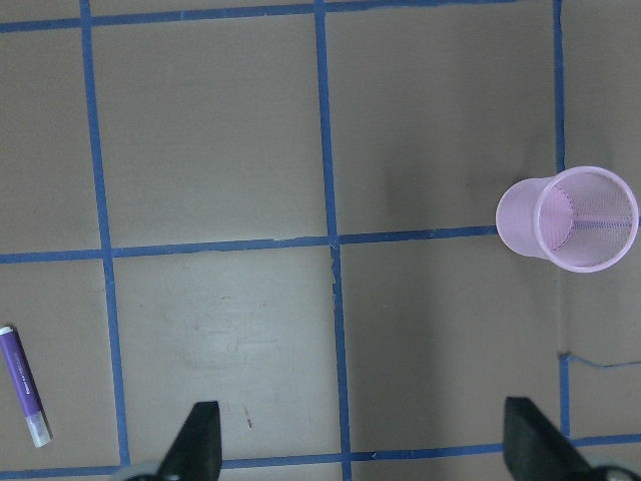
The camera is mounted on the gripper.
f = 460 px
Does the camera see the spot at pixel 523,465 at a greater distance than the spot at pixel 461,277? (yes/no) no
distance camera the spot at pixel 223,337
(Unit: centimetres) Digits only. 49.8
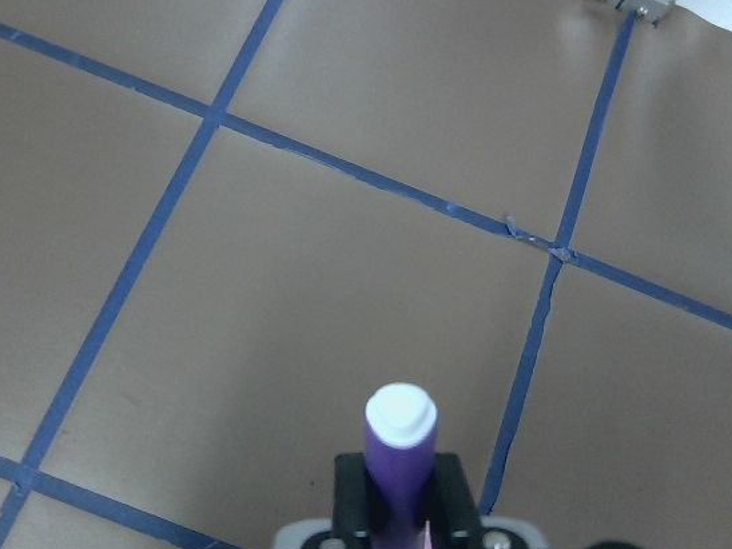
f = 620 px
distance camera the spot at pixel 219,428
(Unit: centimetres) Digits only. 34.6
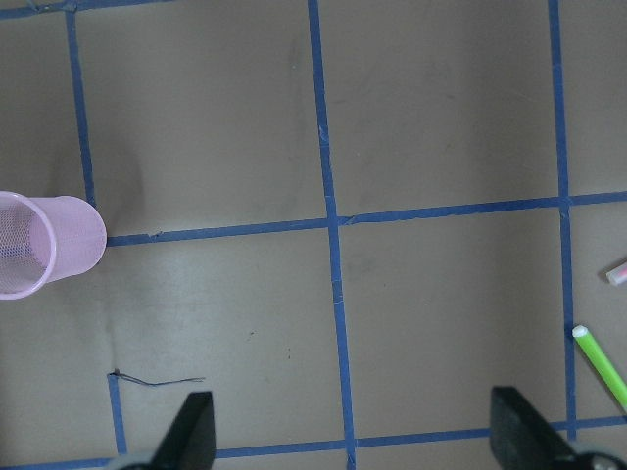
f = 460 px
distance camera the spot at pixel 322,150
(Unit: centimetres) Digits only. 46.2
